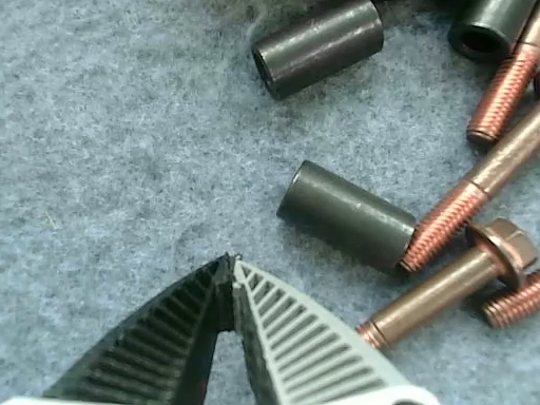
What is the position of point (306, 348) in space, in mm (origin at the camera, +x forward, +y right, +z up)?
(91, 7, -28)

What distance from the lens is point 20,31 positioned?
146mm

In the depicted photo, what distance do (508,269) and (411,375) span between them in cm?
3.9

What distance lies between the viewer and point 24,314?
0.14m

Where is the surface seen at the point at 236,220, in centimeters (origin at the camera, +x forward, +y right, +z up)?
(13.9, -1.0, -0.5)

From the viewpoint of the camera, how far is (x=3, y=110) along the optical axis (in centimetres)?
14.4

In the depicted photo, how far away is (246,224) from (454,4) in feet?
0.30

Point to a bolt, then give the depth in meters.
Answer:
(497, 158), 0.130 meters

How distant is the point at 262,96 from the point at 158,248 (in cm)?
5.5

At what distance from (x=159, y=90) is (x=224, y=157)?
1.13 inches

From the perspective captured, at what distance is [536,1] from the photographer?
135 millimetres

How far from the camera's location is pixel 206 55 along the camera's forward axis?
0.14 metres

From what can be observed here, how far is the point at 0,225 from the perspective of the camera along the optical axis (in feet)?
0.46

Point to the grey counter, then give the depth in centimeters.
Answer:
(50,100), 14.4 centimeters

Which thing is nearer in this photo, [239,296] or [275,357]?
[275,357]

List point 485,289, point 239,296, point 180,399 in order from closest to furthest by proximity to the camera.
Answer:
1. point 180,399
2. point 239,296
3. point 485,289

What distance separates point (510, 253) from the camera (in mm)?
122

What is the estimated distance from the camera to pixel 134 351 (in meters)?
0.09

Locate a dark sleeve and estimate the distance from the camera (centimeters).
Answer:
[346, 214], 12.5 centimeters

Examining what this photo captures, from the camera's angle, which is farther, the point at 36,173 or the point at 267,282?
the point at 36,173
